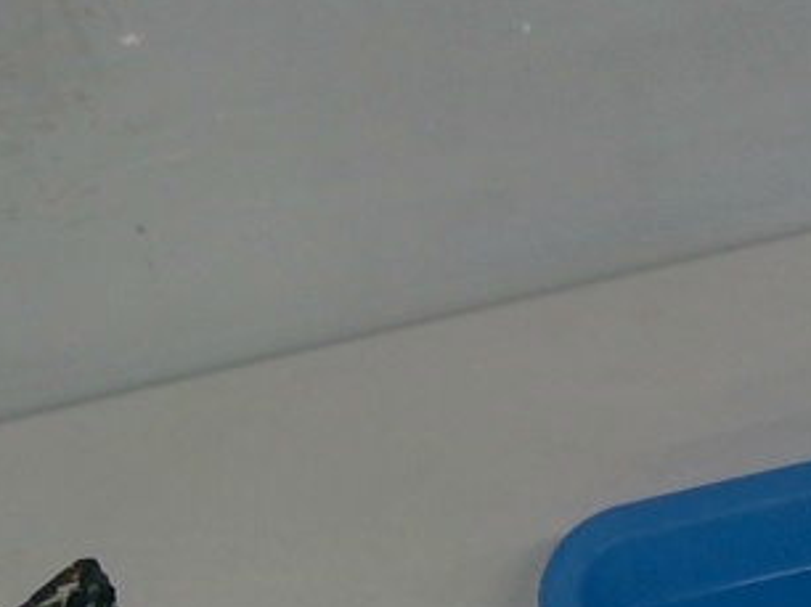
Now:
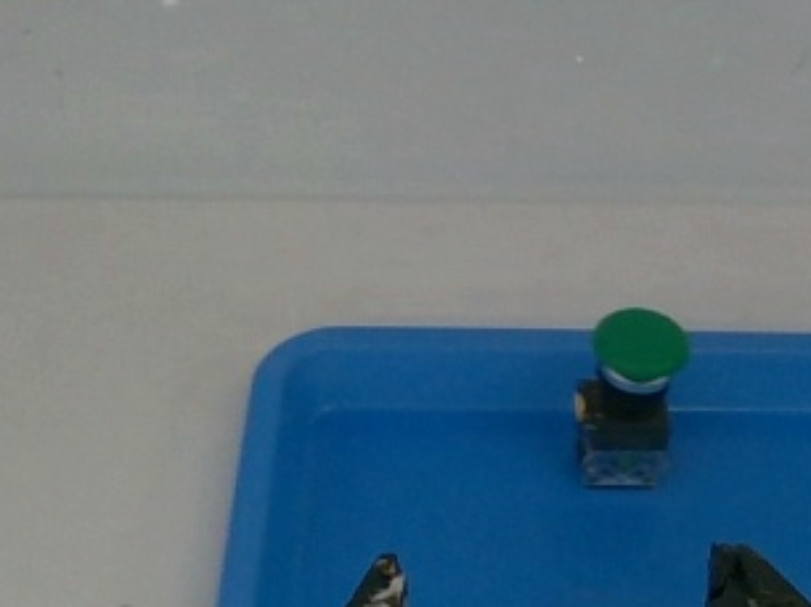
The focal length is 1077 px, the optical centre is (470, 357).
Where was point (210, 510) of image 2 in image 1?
out of view
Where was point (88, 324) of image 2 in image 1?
[267, 546]
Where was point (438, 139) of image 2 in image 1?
[608, 193]
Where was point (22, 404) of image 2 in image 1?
out of view
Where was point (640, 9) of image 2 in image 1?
out of view
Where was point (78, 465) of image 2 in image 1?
out of view
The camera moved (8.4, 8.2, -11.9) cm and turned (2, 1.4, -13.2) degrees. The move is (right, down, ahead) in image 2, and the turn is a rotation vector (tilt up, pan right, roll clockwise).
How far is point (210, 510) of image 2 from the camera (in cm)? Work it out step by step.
Same point in image 1: out of view, so can't triangulate
Depth: about 44.4 cm
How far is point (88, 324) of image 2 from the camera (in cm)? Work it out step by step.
Same point in image 1: (267, 546)
Lens distortion: small
Without the rotation = (267, 546) rotated by (-2, -1.4, 13.2) degrees = (196, 531)
Shift in y = 531 - 324 = 207 px
Pixels from centre = 531 - 357 = 174 px
Depth = (focal length * move down - pixels from centre * move ahead) / shift = (1077 * 8.2 - 174 * (-11.9)) / 207 = (8831.4 - (-2070.6)) / 207 = 10902 / 207 = 52.7 cm
